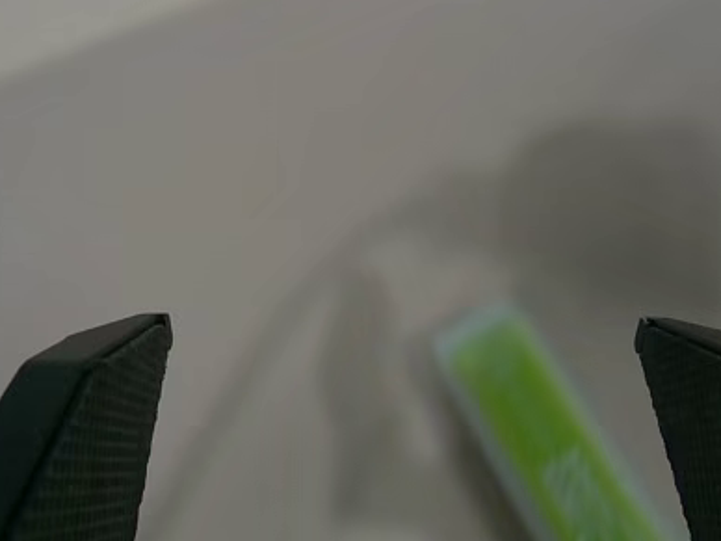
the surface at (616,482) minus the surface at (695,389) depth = 82mm
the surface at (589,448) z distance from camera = 176mm
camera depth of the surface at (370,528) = 184mm
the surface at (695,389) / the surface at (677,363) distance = 5mm
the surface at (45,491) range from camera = 63mm
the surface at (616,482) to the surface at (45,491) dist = 142mm
